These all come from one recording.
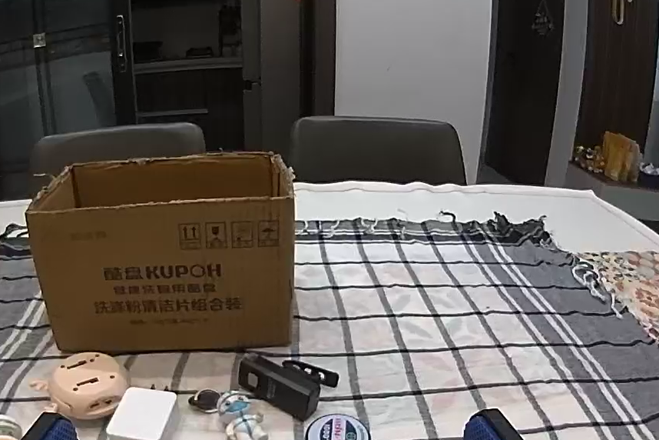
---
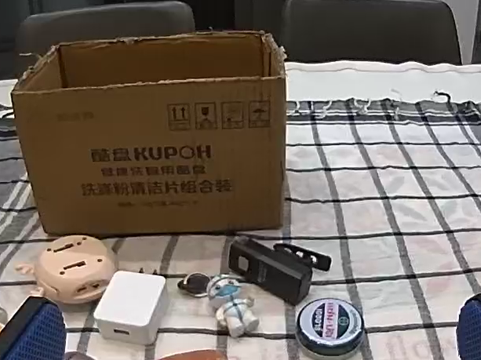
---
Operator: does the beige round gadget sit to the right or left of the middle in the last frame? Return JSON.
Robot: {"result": "left"}
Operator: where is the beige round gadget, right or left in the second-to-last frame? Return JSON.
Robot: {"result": "left"}
